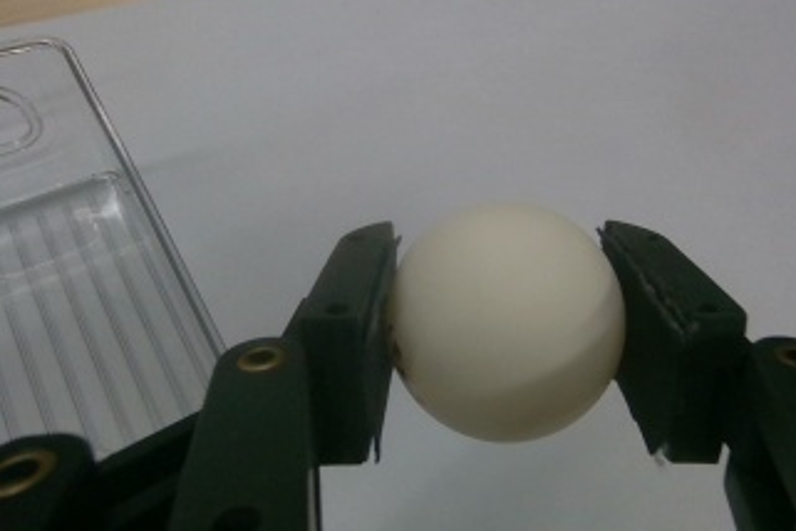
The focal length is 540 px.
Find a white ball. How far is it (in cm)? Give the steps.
Location: (524, 333)
Edge pixels: (393, 322), (623, 322)
Span in pixels = 623 − 393 = 230 px
Physical span ≈ 3.6 cm
Depth = focal length × physical span / span in pixels = 540 × 3.6 / 230 = 8.5 cm
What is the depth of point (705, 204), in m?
0.315
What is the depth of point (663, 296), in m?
0.076
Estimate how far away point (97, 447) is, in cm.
19.1
